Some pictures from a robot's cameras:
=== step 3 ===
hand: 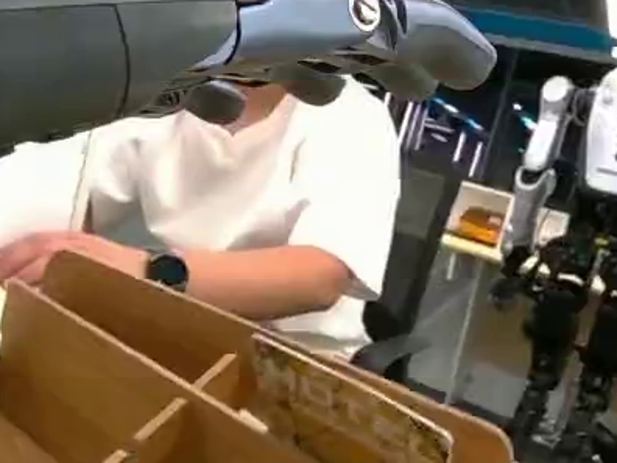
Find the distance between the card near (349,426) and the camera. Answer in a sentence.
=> The camera is separated from the card near (349,426) by 168 mm.
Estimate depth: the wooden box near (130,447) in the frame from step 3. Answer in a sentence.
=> The wooden box near (130,447) in the frame from step 3 has a depth from the camera of 193 mm.
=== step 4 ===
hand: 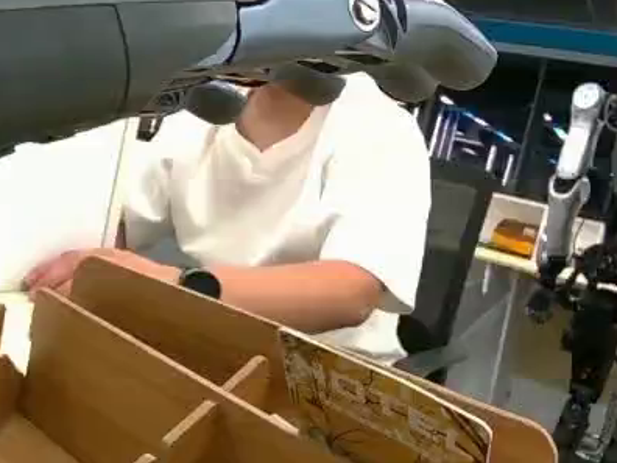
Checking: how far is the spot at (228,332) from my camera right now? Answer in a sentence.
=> Along the camera's viewing axis, the spot at (228,332) is 239 mm out.
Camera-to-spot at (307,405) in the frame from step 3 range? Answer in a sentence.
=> The spot at (307,405) in the frame from step 3 sits 175 mm from the camera.
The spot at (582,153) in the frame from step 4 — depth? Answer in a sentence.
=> The spot at (582,153) in the frame from step 4 sits 2042 mm from the camera.
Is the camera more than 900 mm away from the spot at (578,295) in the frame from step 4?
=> yep
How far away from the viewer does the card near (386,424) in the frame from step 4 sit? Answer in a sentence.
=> The distance between the camera and the card near (386,424) in the frame from step 4 comes out to 161 mm.
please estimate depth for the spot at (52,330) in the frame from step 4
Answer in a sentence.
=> The depth of the spot at (52,330) in the frame from step 4 is 255 mm.
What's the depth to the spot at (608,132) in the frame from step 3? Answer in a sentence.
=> The estimated depth of the spot at (608,132) in the frame from step 3 from the camera is 1871 mm.
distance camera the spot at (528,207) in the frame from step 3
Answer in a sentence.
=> From the lens, the spot at (528,207) in the frame from step 3 is about 2114 mm away.
